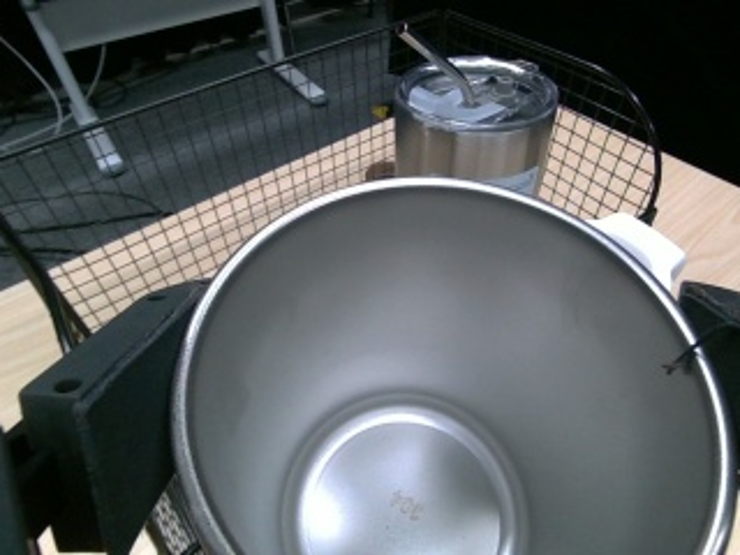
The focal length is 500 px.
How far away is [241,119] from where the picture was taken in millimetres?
1773

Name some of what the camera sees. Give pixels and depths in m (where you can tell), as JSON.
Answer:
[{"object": "mug", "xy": [454, 382]}, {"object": "tumbler", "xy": [472, 123], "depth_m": 0.238}]

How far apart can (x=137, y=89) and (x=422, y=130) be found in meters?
2.048

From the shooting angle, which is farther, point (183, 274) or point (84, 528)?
point (183, 274)

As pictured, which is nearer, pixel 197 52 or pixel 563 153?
pixel 563 153

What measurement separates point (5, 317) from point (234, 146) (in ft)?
4.254

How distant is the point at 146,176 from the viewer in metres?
1.551

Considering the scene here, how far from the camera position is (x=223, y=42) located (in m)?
2.199

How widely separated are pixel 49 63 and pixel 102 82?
0.988ft

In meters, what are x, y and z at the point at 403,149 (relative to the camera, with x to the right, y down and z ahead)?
(0.019, -0.070, 0.274)

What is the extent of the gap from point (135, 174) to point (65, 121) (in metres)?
0.433

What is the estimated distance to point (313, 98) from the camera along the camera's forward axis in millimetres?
1807

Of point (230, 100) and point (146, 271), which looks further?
point (230, 100)

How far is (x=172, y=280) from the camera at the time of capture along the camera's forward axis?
421 mm

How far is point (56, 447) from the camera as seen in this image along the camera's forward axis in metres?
0.061

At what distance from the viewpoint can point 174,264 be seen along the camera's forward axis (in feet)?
1.421

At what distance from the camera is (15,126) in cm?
176.9

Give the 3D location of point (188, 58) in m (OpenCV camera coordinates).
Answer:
(-0.750, -0.907, 2.123)
